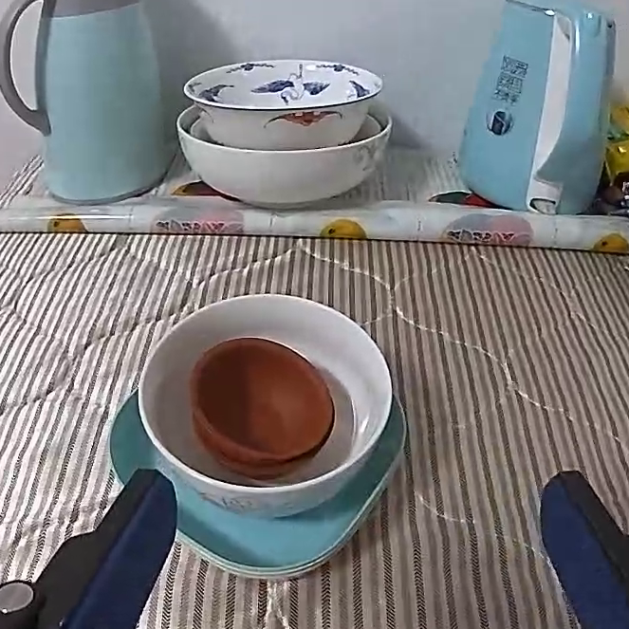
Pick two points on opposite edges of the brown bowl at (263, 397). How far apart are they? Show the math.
Real size: about 7.2 cm
Opposite edges: (191, 408), (335, 408)
Size in the image = 335 - 191 = 144 px
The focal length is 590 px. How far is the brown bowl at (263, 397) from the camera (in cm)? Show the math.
Depth = focal length * real size / size in the image = 590 * 7.2 / 144 = 29.5 cm
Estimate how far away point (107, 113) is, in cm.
46.0
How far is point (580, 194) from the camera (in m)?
0.521
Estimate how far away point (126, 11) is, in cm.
42.5
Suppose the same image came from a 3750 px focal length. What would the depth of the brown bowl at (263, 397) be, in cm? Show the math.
Depth = focal length * real size / size in the image = 3750 * 7.2 / 144 = 187.5 cm
